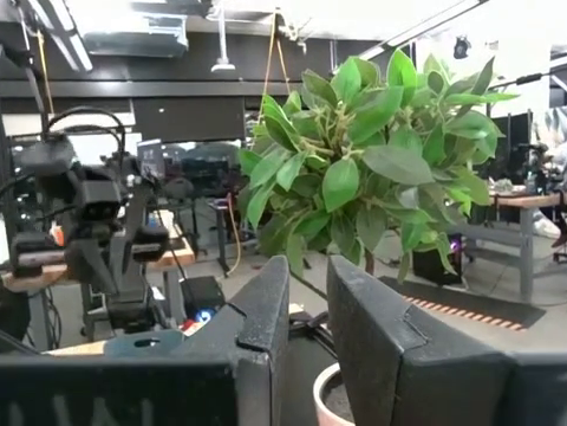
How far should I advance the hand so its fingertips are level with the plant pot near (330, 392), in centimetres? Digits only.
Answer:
23.1
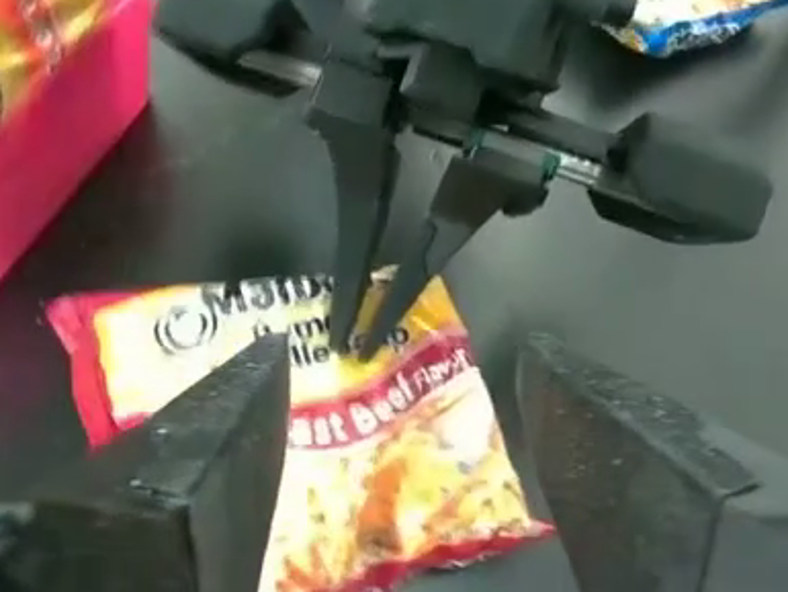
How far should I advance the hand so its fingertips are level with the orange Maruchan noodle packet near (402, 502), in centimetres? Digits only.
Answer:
7.7
